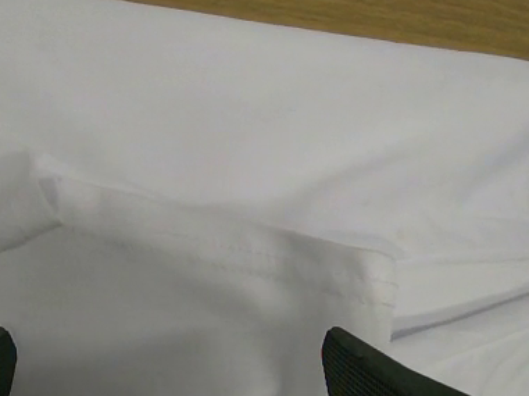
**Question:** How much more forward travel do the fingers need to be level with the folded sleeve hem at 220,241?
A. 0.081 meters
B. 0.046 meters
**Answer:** B. 0.046 meters

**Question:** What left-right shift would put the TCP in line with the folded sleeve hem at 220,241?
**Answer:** Right: 0.017 meters

